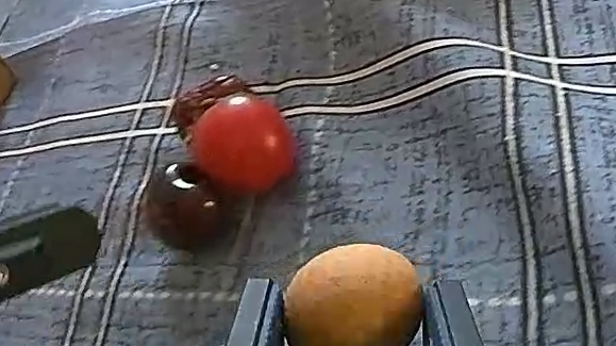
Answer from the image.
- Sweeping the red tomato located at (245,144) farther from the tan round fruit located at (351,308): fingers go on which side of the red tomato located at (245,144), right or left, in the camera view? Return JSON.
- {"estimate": "right"}
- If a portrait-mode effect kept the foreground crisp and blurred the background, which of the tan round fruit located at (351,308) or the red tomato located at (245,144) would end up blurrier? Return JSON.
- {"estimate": "the red tomato"}
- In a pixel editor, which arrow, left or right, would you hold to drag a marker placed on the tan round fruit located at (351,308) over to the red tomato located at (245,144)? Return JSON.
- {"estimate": "left"}
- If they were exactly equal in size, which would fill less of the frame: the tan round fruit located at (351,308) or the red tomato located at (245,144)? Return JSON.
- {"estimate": "the red tomato"}
